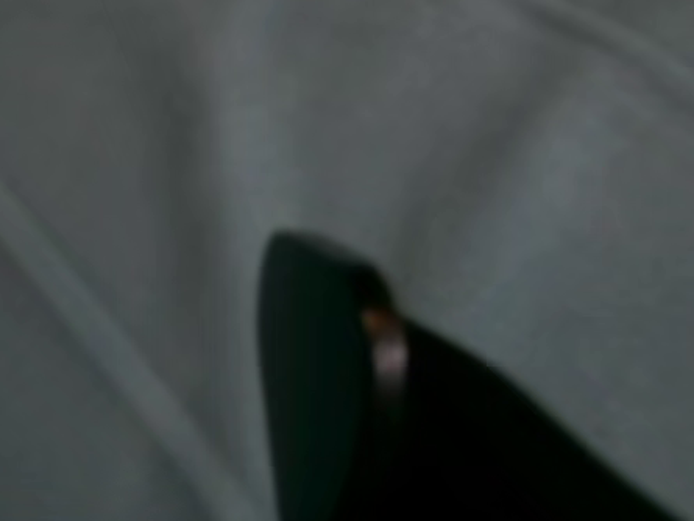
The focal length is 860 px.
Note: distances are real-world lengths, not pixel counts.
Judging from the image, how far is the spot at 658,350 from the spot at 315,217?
Somewhere around 3.3 in.
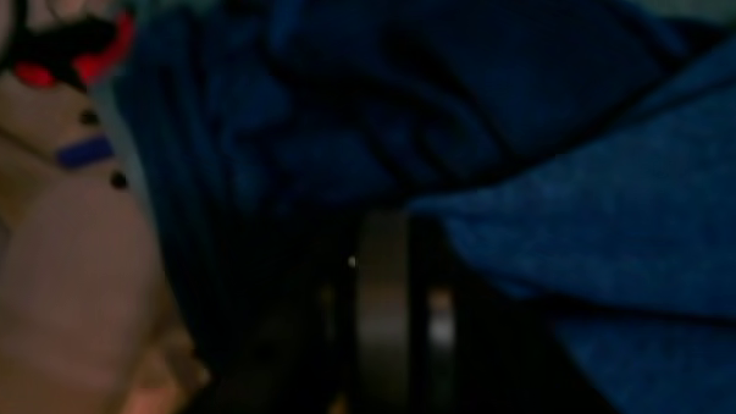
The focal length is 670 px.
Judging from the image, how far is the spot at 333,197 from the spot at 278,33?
Somewhere around 3.4 in.
